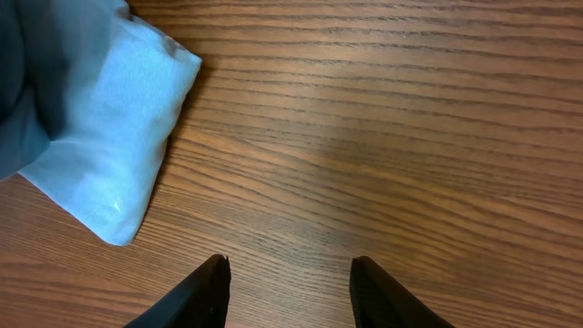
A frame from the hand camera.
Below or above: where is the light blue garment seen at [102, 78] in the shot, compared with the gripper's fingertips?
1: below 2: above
2
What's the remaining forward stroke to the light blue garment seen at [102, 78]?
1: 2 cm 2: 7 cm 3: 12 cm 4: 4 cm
3
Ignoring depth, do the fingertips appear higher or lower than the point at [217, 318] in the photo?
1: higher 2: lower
1
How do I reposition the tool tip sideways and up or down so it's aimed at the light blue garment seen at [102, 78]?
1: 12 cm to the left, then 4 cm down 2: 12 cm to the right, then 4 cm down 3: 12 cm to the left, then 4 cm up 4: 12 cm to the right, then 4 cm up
3
